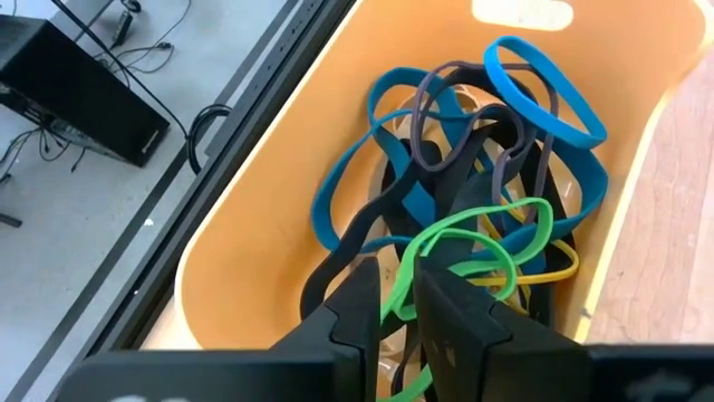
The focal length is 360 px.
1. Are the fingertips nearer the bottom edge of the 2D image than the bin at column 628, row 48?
Yes.
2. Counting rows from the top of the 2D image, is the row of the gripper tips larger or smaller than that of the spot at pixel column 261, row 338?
Smaller.
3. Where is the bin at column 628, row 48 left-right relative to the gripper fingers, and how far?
Right by 0.106 meters.
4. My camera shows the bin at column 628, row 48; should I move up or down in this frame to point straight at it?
Up.
